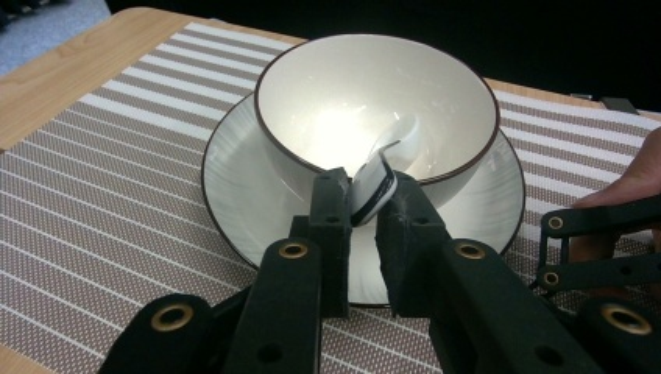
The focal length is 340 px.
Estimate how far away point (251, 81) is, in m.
0.290
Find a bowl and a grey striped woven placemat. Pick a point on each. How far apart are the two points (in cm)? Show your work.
Bowl: at (340, 89), depth: about 19.7 cm
Grey striped woven placemat: at (111, 240), depth: about 19.0 cm
Gap in the image plane: about 15.7 cm
Depth gap = 19.7 - 19.0 = 0.7 cm
Straight-line distance = sqrt(gap in the image plane^2 + depth gap^2) = sqrt(15.7^2 + 0.7^2) = 15.7 cm
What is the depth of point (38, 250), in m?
0.186
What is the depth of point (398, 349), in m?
0.157
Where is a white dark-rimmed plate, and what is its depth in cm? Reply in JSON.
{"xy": [253, 204], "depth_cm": 19.2}
